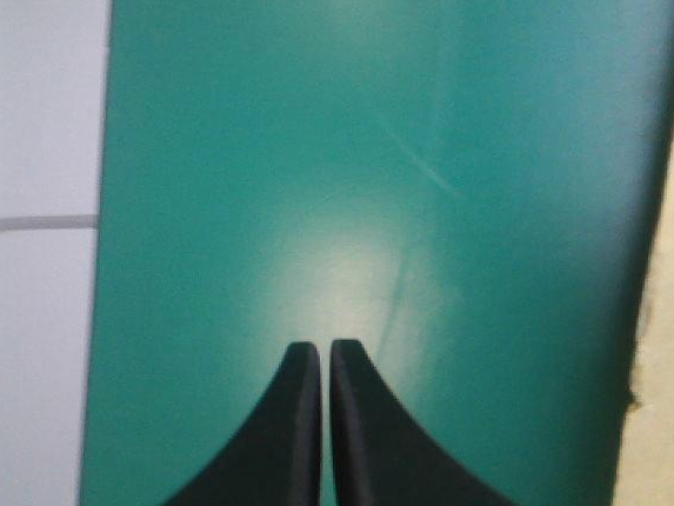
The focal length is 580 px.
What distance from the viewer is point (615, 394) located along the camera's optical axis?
22.6 centimetres

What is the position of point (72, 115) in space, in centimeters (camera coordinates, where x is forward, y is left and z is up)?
(31.5, 14.5, 7.5)

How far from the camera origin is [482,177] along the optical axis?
0.806 feet

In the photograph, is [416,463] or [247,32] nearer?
[416,463]

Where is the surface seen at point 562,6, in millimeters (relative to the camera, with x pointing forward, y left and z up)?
(234, -90, 99)

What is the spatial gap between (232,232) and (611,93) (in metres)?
0.181

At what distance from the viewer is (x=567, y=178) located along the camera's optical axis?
23.3 centimetres

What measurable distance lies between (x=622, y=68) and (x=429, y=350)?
0.442ft

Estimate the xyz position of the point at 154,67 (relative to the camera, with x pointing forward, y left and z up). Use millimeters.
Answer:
(320, 102, 104)

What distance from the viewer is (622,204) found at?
0.737ft

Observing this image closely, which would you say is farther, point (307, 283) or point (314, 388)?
point (307, 283)

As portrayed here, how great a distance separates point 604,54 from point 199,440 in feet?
0.839

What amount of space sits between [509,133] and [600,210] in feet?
0.152

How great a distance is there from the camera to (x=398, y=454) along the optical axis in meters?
0.078

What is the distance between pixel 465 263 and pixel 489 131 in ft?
0.185

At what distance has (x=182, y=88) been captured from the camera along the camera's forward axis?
31.1 centimetres

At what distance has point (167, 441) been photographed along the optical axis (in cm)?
30.9

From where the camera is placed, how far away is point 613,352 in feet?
0.743

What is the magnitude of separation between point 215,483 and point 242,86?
0.834ft

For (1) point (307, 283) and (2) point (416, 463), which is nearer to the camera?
(2) point (416, 463)

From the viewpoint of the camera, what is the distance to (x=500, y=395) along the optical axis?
24.3cm
